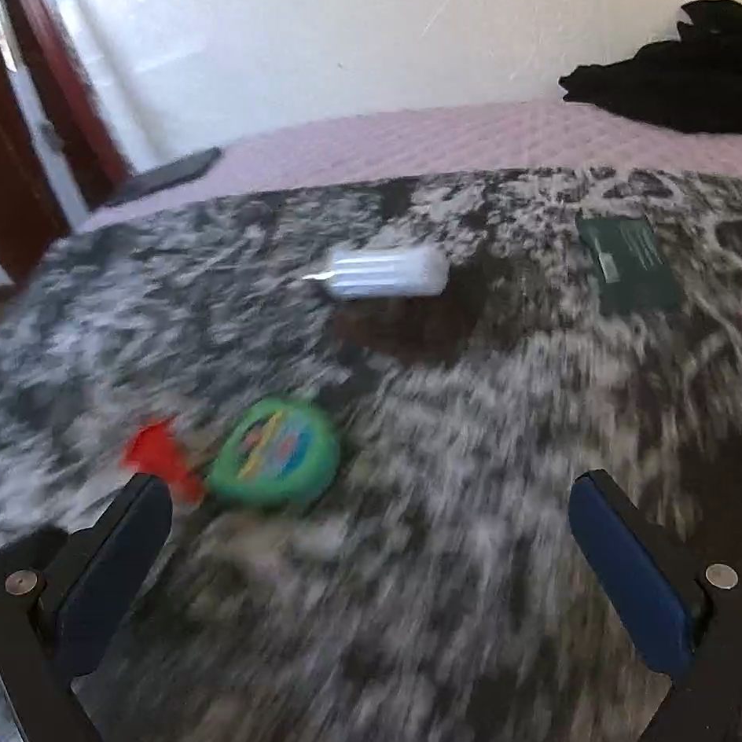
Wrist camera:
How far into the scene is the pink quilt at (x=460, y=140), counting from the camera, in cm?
43.2 centimetres
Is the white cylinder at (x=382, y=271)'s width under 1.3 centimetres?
No
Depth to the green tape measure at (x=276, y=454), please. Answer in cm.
22.7 centimetres
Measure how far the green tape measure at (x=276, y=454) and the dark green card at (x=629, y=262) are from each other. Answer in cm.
23.9 centimetres
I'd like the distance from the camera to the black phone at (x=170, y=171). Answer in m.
0.585 metres
